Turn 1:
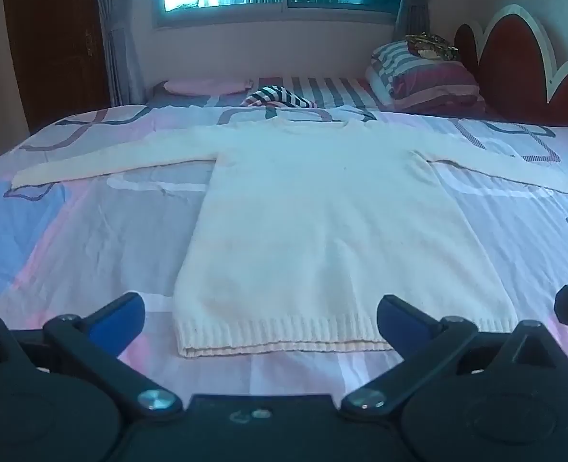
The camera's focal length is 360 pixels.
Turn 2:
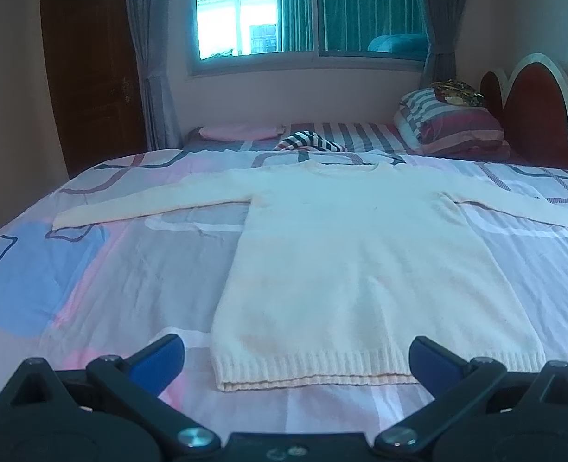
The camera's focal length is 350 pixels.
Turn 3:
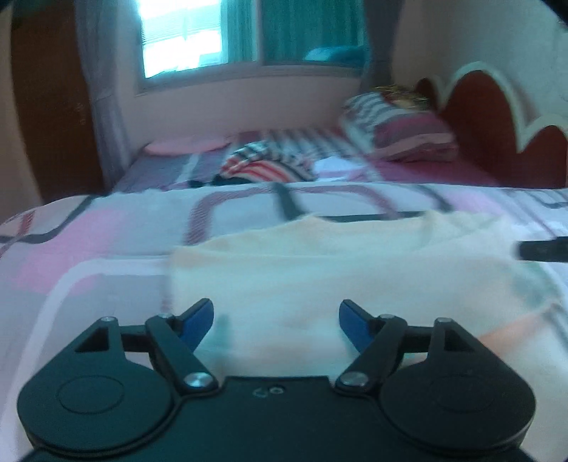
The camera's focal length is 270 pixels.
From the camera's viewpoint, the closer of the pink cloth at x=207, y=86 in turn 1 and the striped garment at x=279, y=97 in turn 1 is the striped garment.
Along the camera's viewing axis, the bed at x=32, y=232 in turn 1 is forty centimetres out.
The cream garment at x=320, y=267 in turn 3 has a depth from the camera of twenty-three centimetres.
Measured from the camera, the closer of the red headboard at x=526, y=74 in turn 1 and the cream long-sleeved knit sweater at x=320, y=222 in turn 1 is the cream long-sleeved knit sweater.
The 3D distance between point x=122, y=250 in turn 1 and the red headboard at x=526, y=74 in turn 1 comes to one hundred seventy-eight centimetres.
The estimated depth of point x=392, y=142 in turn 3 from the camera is one hundred fourteen centimetres.
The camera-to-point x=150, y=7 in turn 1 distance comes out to one hundred eighty-five centimetres.
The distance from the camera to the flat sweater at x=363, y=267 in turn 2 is forty-three centimetres.
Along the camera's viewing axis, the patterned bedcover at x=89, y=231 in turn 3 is twenty-eight centimetres out.
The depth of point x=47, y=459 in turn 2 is four centimetres.
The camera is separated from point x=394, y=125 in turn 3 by one hundred twelve centimetres.
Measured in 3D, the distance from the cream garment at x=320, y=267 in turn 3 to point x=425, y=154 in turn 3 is one hundred twenty-four centimetres.
